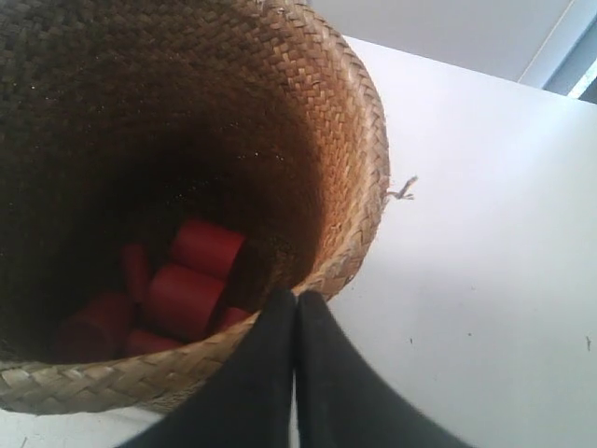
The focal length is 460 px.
<question>Along the viewing direction, how far away is point (202,303)? I need it in m.</question>
<answer>0.372m</answer>
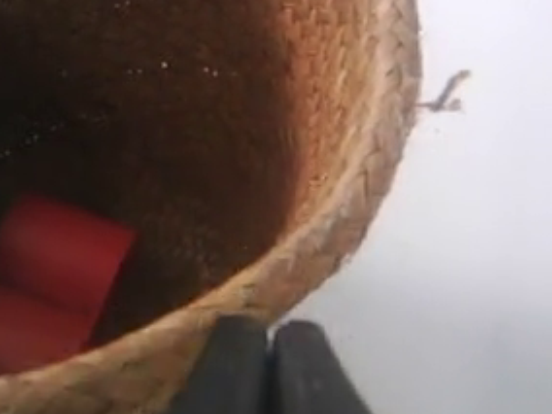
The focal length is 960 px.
<question>Along the viewing direction, how far away is point (88,35)? I need it in m.</question>
<answer>0.428m</answer>
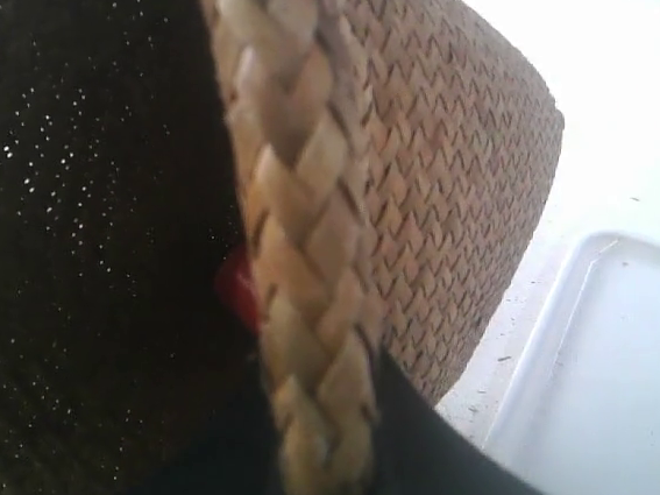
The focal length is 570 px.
<question>Along the viewing direction, how far away is point (555,334)? I need it in m.</question>
<answer>0.394m</answer>
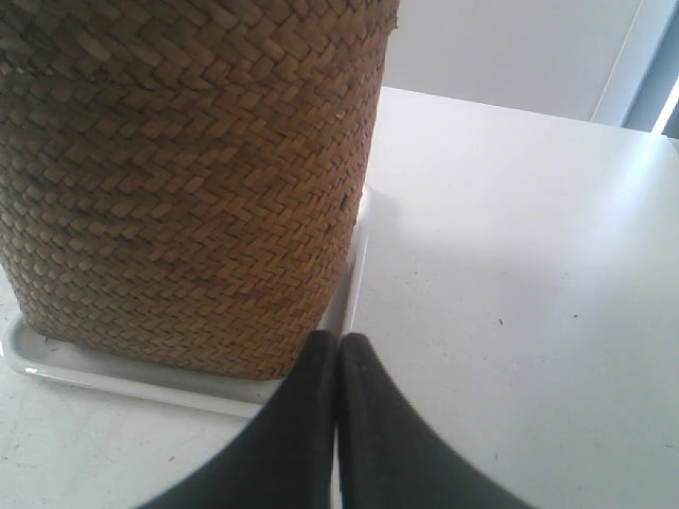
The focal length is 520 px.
<question>Along the viewing direction, how far away is point (115,38)? I need it in m.</question>
<answer>0.165m</answer>
